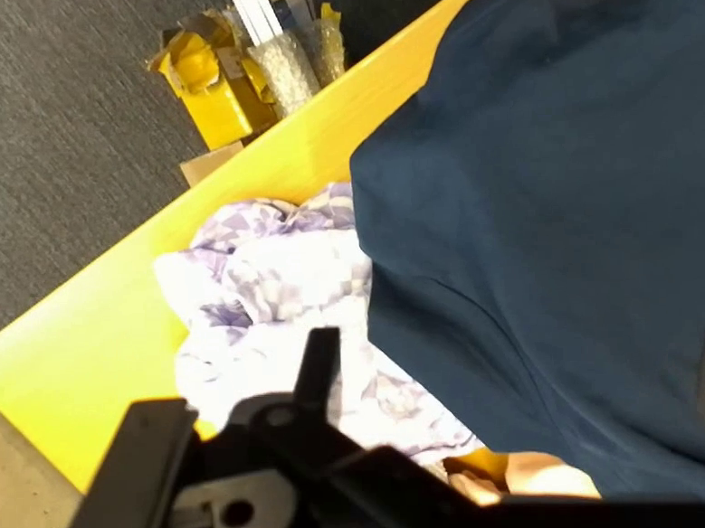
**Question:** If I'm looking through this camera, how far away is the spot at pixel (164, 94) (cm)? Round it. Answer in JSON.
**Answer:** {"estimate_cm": 123}

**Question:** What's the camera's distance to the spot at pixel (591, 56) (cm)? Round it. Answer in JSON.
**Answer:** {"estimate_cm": 28}

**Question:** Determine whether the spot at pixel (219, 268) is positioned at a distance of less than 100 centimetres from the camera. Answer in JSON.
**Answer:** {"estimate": true}

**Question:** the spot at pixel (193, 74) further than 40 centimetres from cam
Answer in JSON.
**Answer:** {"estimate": true}

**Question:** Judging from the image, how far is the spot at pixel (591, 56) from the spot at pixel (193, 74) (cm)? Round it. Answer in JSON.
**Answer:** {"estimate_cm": 66}

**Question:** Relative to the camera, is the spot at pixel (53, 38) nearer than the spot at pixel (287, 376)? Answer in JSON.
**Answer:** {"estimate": false}

